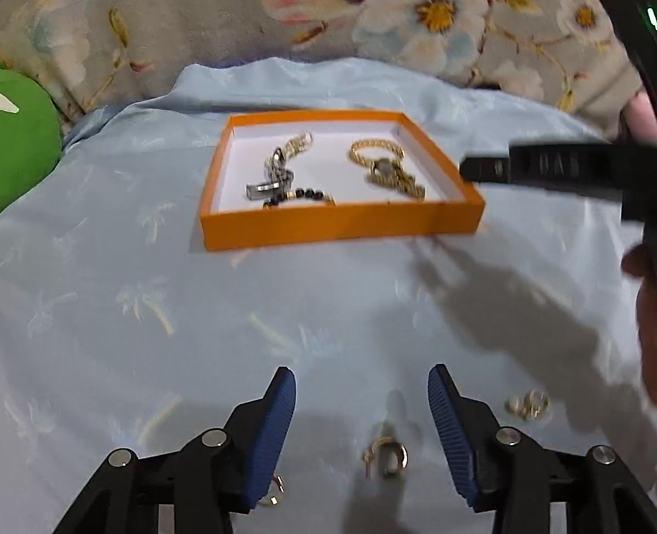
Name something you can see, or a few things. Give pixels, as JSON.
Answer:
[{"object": "green indicator light", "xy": [652, 18]}]

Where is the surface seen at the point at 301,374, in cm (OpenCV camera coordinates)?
(-1.4, 5.2, 15.9)

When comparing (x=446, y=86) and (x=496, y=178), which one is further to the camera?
(x=446, y=86)

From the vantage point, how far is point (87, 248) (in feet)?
0.73

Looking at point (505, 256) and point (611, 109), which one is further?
point (611, 109)

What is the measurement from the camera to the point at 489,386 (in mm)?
153

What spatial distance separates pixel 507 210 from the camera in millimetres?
281

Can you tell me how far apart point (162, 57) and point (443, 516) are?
0.58 metres

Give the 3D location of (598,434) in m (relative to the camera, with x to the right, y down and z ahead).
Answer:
(0.148, 0.092, 0.124)

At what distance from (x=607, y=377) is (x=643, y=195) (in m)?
0.15

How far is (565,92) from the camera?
489 mm

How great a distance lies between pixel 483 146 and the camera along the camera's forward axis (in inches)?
14.44

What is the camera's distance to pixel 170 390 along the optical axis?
147 millimetres

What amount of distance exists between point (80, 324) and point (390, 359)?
0.633ft

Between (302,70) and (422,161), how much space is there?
0.23m

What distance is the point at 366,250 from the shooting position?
0.23 meters

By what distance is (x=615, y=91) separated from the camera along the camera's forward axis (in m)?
0.43

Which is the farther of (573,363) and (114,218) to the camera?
(114,218)
